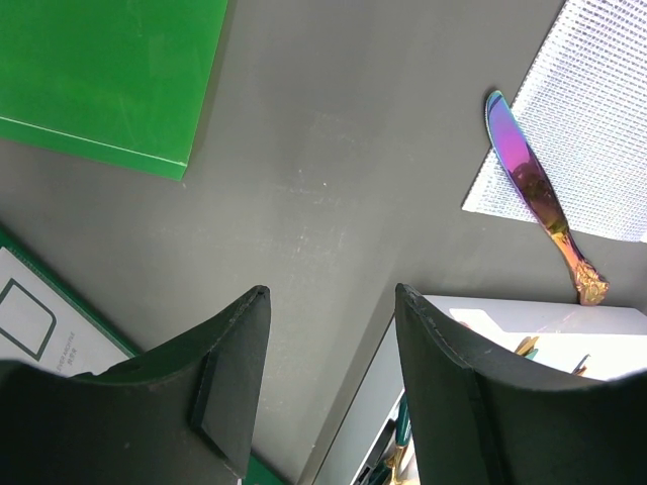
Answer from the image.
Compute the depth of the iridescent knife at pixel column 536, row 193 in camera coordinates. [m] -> I'd estimate 0.236 meters.
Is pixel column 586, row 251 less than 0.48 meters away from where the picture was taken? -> Yes
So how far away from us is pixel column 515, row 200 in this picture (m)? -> That's 0.237 meters.
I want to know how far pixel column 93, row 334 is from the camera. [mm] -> 176 millimeters or so.
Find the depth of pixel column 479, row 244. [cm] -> I'd say 24.8 centimeters.
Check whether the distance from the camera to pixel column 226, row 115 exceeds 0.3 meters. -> No
